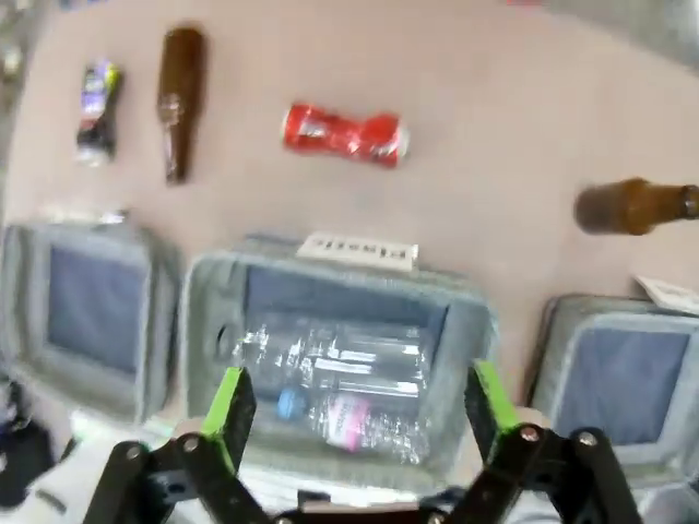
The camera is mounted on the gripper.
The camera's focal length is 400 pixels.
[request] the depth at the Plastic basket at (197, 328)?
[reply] 371mm
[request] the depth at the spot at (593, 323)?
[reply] 319mm
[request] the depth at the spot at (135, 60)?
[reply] 439mm
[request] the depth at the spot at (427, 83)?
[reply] 400mm
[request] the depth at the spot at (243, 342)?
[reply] 439mm
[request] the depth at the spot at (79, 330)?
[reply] 475mm
